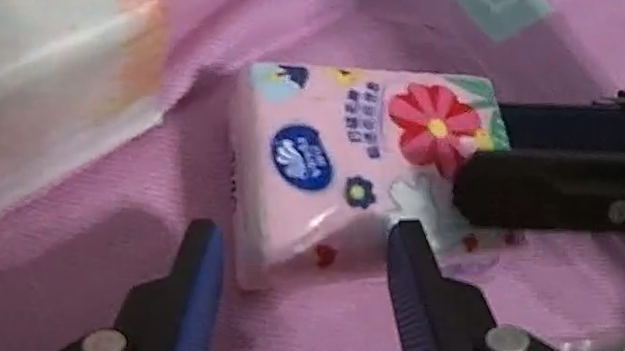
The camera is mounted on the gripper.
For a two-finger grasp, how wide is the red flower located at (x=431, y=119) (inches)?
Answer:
About 0.9 inches, judging by the image.
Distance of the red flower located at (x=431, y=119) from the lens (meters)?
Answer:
Depth: 0.144 meters.
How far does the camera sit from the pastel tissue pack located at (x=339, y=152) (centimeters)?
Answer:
It's roughly 13.2 centimeters from the lens.
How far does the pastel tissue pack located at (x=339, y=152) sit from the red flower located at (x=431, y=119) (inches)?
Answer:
Somewhere around 1.1 inches.
